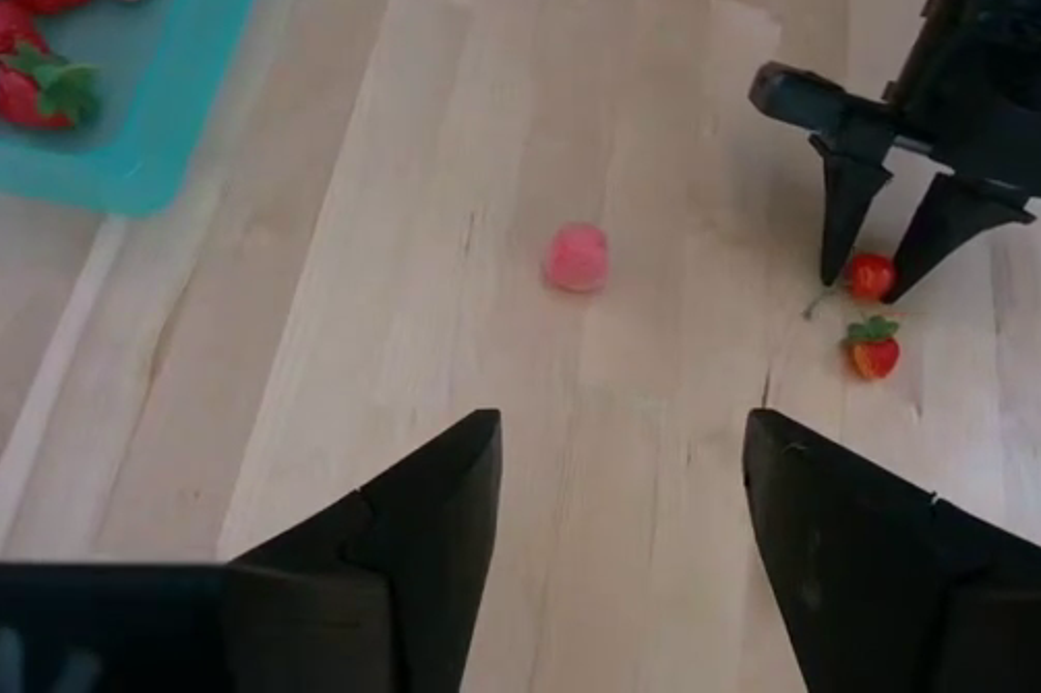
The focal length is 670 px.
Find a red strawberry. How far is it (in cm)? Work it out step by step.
Position in the image: (870, 340)
Edges: (869, 319), (875, 379)
Apparent size = √((875 − 869)² + (379 − 319)²) = 60 px
Actual size ≈ 3.3 cm
Depth = focal length × actual size ÷ apparent size = 670 × 3.3 ÷ 60 = 36.9 cm
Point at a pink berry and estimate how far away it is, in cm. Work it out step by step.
Position in the image: (580, 247)
Edges: (576, 224), (576, 290)
Apparent size = 290 − 224 = 66 px
Actual size ≈ 3.3 cm
Depth = focal length × actual size ÷ apparent size = 670 × 3.3 ÷ 66 = 33.5 cm
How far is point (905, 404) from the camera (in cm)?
35.7
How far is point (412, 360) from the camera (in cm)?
31.7
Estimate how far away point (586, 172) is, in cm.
36.6
